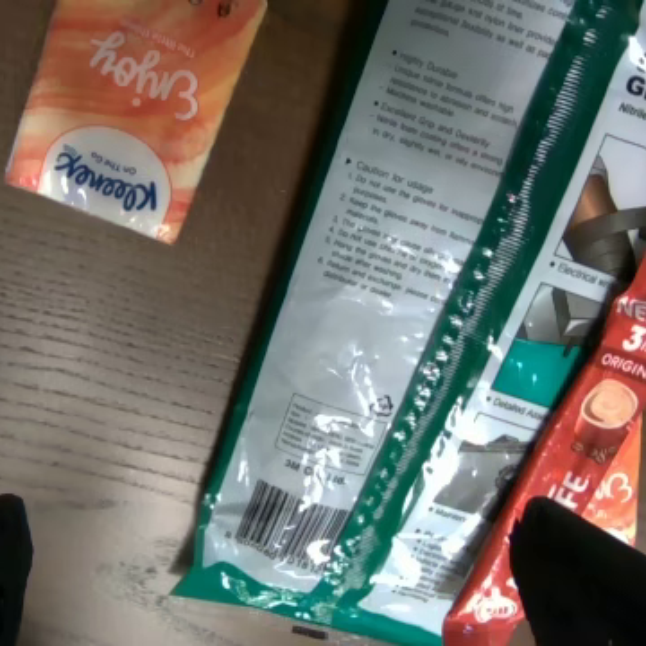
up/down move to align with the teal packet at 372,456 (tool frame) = 0.061m down
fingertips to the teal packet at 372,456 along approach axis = 0.094m
